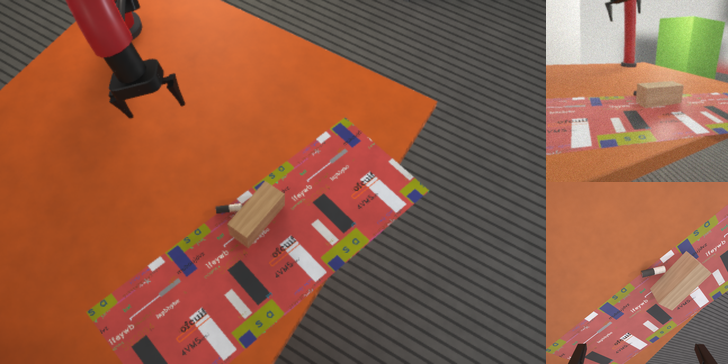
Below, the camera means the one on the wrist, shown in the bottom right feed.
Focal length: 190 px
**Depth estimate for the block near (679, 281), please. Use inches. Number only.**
14.9

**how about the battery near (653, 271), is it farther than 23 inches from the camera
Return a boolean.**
false

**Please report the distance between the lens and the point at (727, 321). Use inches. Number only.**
75.4

